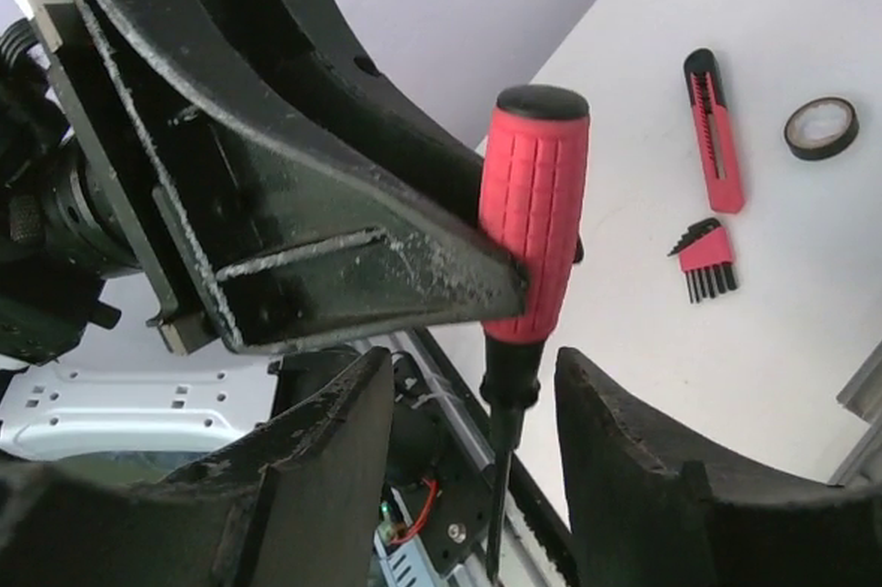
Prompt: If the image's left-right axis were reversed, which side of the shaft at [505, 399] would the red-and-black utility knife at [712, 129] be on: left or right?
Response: left

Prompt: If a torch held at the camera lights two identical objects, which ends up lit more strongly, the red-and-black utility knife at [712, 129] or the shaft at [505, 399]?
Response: the shaft

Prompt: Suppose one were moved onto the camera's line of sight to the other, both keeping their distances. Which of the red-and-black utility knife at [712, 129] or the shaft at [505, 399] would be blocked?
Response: the red-and-black utility knife

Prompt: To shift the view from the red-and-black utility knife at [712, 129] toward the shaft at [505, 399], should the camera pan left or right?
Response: left

